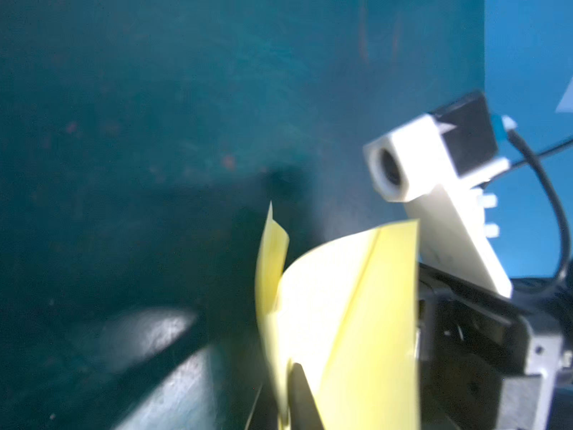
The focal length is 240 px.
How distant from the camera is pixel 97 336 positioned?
0.282 feet

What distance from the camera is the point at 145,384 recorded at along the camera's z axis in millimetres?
96

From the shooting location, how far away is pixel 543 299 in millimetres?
112

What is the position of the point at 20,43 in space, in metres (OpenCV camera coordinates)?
(-0.078, -0.047, 0.072)

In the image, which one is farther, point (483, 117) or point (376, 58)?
point (376, 58)

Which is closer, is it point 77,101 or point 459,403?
point 77,101

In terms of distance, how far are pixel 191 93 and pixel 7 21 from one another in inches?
2.02

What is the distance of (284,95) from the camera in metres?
0.133

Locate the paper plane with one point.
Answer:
[347, 316]

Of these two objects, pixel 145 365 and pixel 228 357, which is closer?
pixel 145 365

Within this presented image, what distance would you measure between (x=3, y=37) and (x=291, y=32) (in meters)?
0.116

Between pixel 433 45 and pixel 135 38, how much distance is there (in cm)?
30.6

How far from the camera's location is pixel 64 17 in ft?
0.255

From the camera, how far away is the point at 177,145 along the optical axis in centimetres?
9.9

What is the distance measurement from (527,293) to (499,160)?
0.065 meters

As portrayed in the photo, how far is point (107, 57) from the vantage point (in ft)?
0.278

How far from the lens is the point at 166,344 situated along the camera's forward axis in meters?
0.101

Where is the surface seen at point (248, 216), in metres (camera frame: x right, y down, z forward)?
(-0.019, 0.001, 0.121)
